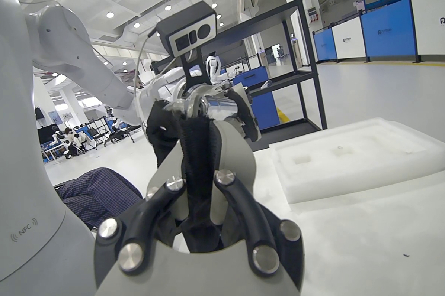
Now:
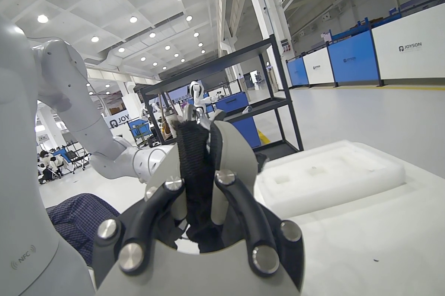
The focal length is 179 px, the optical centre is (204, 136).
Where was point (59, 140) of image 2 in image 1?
[82, 118]
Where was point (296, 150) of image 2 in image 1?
[319, 129]
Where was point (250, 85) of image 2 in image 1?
[271, 60]
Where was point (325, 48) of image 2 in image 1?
[357, 18]
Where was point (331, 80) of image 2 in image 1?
[363, 55]
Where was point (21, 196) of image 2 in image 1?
[20, 168]
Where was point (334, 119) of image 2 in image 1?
[362, 98]
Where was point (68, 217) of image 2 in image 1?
[87, 190]
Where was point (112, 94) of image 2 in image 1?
[129, 72]
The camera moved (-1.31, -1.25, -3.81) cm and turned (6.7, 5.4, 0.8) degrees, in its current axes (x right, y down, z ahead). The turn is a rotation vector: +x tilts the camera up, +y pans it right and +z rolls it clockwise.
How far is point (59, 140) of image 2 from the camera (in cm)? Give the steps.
In image 1: (82, 118)
Lens distortion: small
Corrected for the turn = (82, 118) rotated by (-6.7, -5.4, -0.8) degrees = (56, 140)
Parallax in x = 56 − 59 = -3 px, too small to triangulate
Depth by eye ≈ 557.3 cm
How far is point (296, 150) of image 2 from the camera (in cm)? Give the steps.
In image 1: (319, 129)
Lens distortion: small
Corrected for the turn = (319, 129) rotated by (-6.7, -5.4, -0.8) degrees = (297, 148)
Parallax in y = 148 − 150 = -2 px, too small to triangulate
Depth by eye ≈ 105.8 cm
